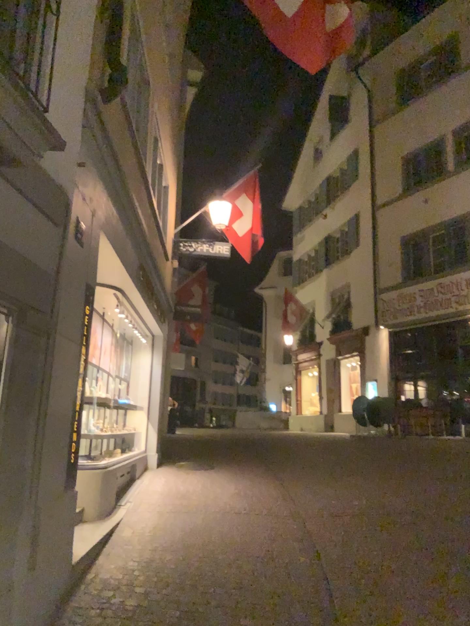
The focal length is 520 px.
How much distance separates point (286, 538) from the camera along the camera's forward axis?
478cm

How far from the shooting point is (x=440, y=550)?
4465 mm

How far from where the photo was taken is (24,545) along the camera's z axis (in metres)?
2.79

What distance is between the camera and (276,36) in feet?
12.7

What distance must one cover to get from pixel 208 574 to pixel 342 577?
1031 mm

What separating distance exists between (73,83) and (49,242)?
3.43 ft

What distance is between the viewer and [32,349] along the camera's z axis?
2852mm

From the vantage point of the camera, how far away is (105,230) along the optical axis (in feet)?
15.2

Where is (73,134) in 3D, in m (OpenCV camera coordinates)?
(-1.01, -1.09, 3.30)

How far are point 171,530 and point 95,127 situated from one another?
11.8ft

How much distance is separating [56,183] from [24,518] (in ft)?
6.12

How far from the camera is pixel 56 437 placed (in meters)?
3.24

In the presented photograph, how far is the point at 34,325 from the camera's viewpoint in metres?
2.88

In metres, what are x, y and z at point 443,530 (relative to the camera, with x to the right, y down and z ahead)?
(1.96, 2.11, 4.91)

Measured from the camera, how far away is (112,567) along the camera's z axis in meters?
3.95

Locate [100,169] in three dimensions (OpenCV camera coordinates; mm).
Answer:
(-1066, -1098, 4172)
